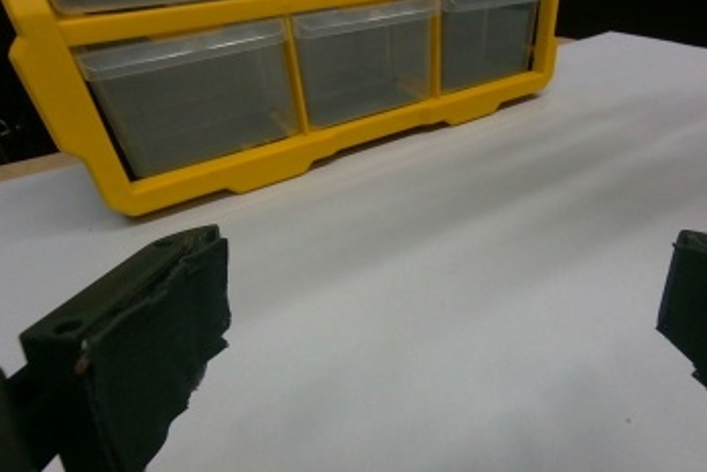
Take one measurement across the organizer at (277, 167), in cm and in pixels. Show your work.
Actual span ~ 35.6 cm
Opposite edges: (33, 100), (515, 100)
Span in the image = 515 - 33 = 482 px
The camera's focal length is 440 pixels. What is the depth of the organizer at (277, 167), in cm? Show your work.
Distance from the camera = focal length * actual span / span in the image = 440 * 35.6 / 482 = 32.5 cm
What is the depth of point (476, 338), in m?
0.199
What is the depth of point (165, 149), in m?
0.282
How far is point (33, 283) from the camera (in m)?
0.239
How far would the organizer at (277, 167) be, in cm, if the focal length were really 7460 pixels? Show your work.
Distance from the camera = focal length * actual span / span in the image = 7460 * 35.6 / 482 = 551.0 cm
